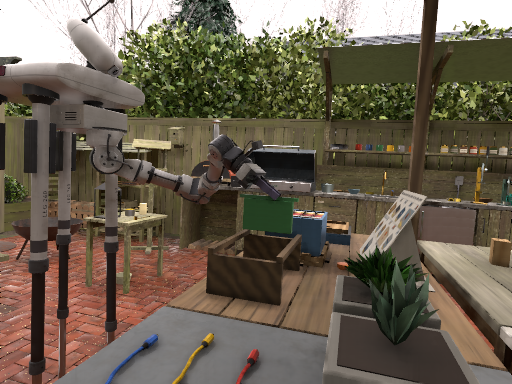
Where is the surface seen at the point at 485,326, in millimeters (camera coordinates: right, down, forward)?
(614, 360, 875)

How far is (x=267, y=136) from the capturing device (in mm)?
4723

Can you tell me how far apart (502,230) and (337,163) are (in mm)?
1963

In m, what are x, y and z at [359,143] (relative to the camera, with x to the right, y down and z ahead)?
(1.384, -0.648, 4.373)

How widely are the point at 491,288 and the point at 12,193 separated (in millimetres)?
5973

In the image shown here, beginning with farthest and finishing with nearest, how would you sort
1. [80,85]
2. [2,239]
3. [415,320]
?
[2,239]
[80,85]
[415,320]

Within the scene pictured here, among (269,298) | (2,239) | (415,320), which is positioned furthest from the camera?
(2,239)

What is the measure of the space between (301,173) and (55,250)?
328.6cm

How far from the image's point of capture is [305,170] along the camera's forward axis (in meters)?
4.438

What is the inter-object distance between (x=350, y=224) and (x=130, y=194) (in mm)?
3593

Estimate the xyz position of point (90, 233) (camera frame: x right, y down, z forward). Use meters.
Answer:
(-1.473, 0.369, 2.912)

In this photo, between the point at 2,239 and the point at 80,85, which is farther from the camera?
the point at 2,239

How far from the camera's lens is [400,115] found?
528.3 centimetres

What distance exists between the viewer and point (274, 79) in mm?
5288

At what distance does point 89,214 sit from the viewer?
4.988 m

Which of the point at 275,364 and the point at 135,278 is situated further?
the point at 135,278

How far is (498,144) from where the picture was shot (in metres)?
3.929

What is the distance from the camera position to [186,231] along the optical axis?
4554 mm

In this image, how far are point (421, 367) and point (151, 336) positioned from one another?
43.4 cm

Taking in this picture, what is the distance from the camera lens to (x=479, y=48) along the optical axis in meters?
3.233

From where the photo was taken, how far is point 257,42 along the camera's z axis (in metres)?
6.547

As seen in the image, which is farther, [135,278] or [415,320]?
[135,278]

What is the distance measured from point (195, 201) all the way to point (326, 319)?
0.752m
